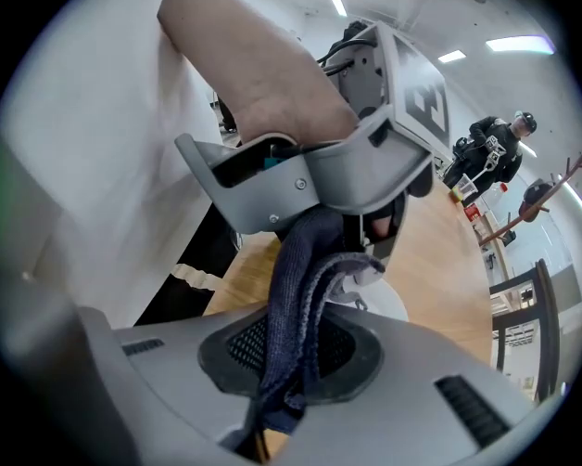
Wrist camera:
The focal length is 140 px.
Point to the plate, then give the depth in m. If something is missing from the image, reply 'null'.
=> (381,300), 0.136 m
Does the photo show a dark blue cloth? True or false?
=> True
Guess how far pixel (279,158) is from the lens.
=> Somewhere near 0.085 m.
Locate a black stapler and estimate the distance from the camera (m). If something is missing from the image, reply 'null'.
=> null
